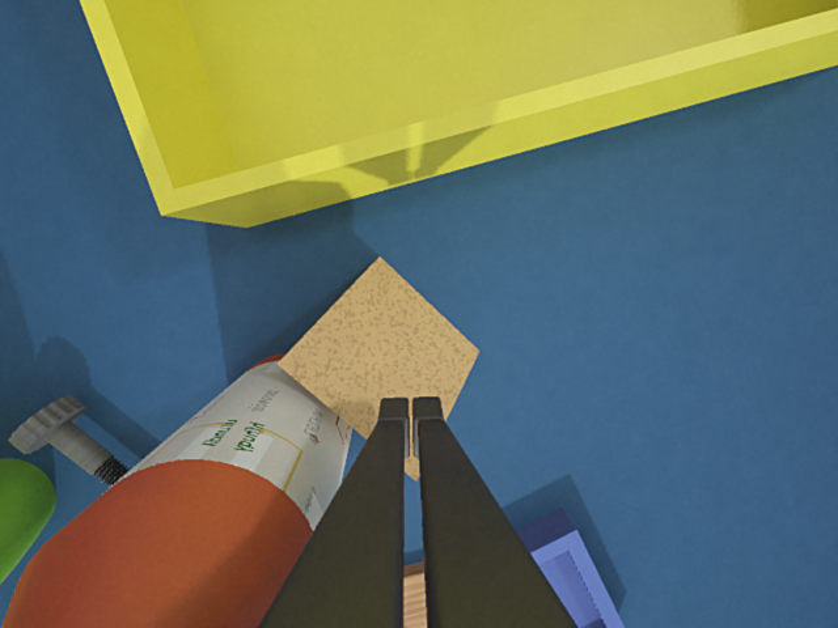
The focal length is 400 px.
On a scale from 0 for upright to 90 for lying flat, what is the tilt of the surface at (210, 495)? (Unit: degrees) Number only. 0
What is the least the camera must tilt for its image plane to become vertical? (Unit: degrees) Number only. 80
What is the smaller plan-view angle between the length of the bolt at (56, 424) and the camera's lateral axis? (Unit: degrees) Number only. 46
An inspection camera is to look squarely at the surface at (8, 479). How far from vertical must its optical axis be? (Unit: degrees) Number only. 75
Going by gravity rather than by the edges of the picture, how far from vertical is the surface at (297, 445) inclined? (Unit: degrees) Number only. 0
